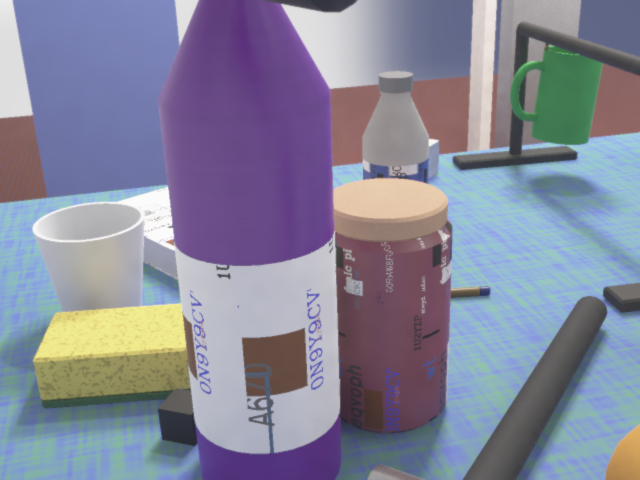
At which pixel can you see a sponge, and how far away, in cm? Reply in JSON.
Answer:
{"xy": [112, 356], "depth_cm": 54.8}

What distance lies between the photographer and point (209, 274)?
0.41m

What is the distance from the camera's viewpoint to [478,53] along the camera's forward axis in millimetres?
2775

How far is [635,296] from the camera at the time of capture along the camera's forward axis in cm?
65.9

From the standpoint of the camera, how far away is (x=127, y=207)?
68.1 centimetres

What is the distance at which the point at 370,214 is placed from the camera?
0.47m

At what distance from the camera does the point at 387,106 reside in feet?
2.25

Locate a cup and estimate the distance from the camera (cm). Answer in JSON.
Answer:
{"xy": [96, 260], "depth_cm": 61.9}

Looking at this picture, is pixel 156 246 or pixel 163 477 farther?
pixel 156 246

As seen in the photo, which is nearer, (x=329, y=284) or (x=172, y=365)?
(x=329, y=284)

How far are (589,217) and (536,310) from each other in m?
0.23

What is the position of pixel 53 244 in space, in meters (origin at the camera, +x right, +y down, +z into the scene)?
(-0.206, 0.003, 0.613)

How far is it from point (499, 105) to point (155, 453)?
173.2cm

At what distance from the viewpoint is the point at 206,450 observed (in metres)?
0.46

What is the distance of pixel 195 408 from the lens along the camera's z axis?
461 millimetres

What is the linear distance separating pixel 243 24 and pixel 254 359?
0.17 m

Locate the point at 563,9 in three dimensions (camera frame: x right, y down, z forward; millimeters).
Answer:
(601, -569, 1963)

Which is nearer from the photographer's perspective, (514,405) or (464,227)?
(514,405)
